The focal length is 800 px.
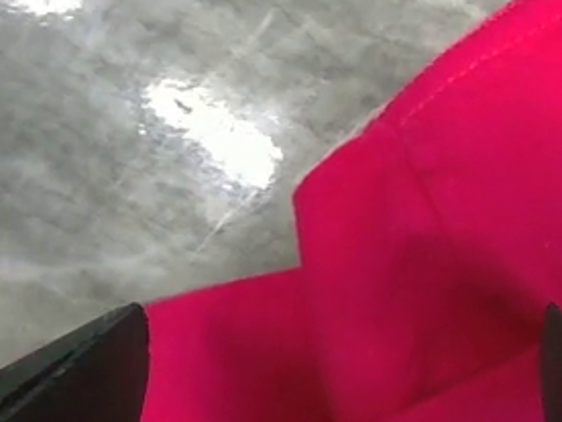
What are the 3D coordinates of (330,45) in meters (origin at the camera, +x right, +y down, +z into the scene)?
(0.010, -0.034, 0.164)

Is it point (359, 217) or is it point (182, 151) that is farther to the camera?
point (182, 151)

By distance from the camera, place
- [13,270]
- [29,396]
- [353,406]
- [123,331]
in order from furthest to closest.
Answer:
[13,270] → [353,406] → [123,331] → [29,396]

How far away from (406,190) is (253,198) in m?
0.038

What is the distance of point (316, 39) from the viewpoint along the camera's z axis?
6.46 inches

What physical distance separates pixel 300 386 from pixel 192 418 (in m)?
0.025

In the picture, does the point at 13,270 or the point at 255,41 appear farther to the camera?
the point at 13,270

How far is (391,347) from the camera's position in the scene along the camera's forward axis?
157 millimetres

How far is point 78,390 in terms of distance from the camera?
0.118m

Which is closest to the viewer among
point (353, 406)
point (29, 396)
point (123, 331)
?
point (29, 396)

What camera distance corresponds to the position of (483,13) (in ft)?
0.509

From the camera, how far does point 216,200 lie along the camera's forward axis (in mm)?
176

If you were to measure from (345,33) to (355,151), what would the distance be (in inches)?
1.01

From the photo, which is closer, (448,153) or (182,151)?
(448,153)

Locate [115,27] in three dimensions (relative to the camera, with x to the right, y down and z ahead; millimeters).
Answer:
(-35, -39, 174)

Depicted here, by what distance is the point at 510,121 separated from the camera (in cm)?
14.7

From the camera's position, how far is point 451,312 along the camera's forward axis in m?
0.153

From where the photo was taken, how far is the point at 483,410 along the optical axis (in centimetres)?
15.1

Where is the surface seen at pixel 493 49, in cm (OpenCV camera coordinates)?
(4.0, -3.0, 14.9)

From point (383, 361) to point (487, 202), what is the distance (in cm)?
3.8

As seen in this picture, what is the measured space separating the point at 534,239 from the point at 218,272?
7.0cm

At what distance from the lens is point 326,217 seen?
0.158 metres

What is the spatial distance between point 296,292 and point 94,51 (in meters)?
0.067
